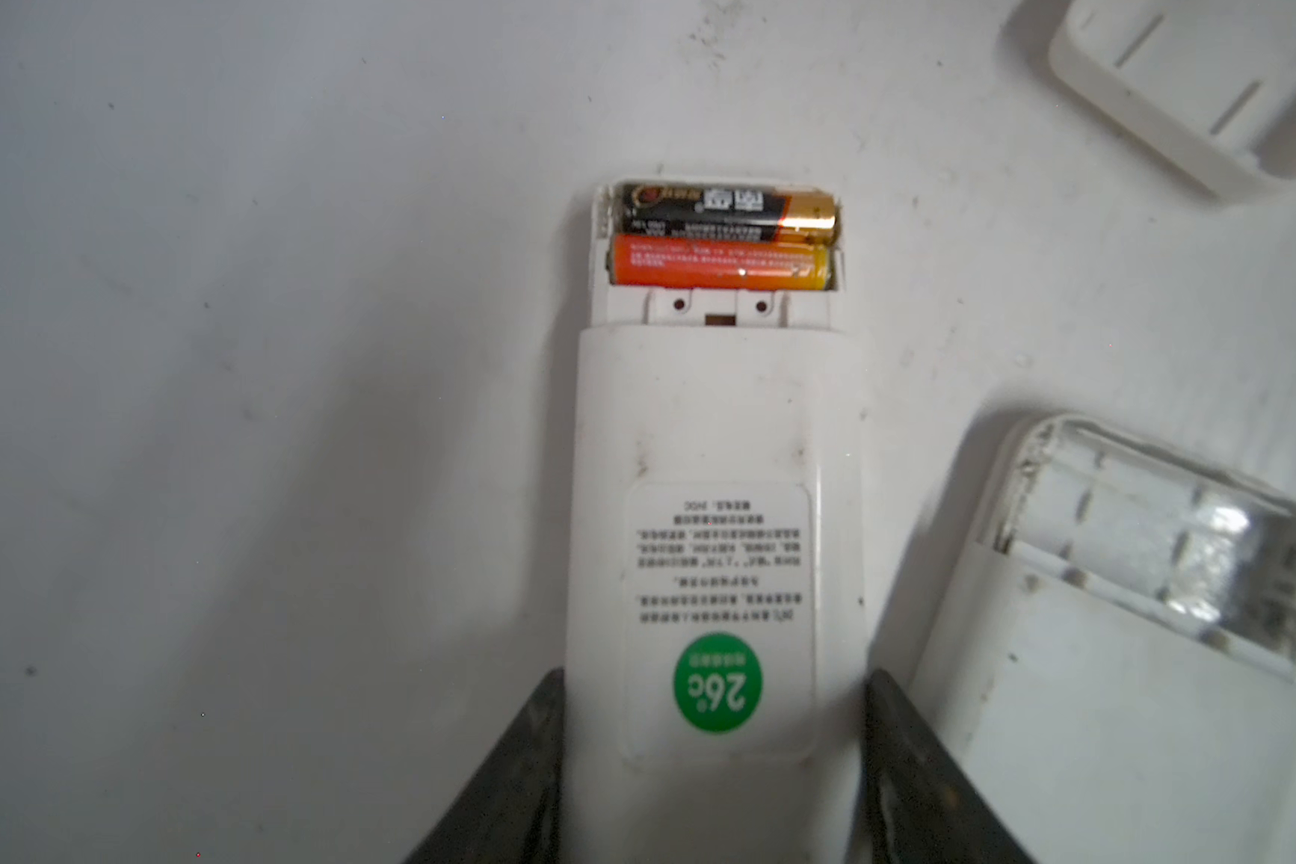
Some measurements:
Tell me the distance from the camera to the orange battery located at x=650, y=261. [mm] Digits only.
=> 98
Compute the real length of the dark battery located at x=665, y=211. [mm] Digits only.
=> 43
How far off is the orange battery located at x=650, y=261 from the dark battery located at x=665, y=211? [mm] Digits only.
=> 10
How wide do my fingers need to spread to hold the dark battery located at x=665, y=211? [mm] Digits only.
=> 11
